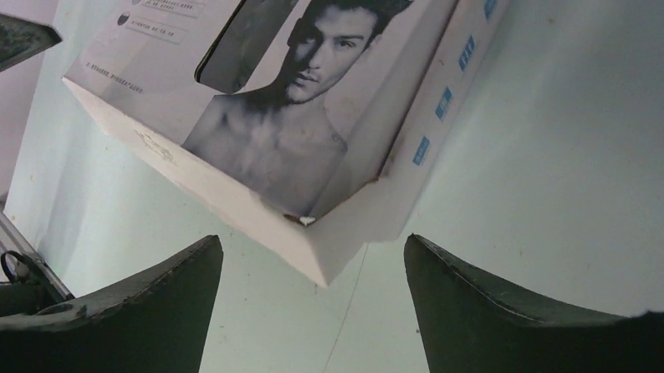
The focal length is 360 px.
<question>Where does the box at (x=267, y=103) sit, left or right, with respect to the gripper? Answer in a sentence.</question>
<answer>For alignment with the box at (x=267, y=103), the direction of travel is left.</answer>
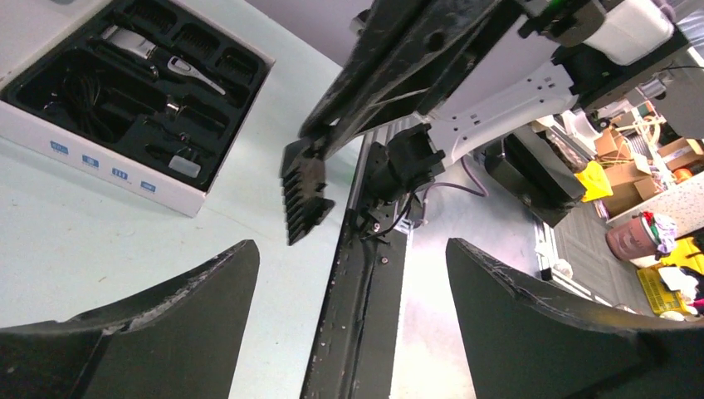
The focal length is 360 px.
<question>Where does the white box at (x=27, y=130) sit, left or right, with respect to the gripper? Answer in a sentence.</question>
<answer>For alignment with the white box at (x=27, y=130), the direction of travel is left.</answer>
